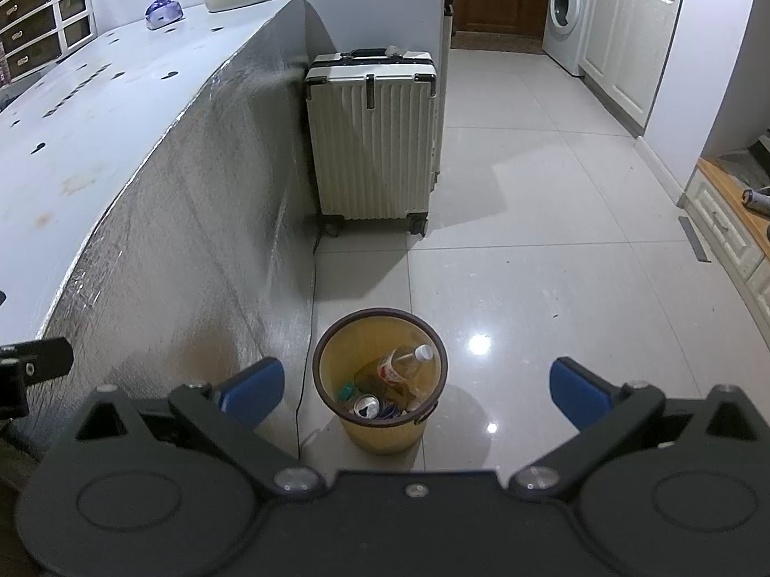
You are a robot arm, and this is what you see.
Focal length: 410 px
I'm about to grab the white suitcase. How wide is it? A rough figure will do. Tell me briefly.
About 35 cm.

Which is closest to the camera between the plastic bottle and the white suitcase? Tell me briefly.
The plastic bottle, I think.

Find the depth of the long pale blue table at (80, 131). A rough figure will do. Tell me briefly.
About 38 cm from the camera.

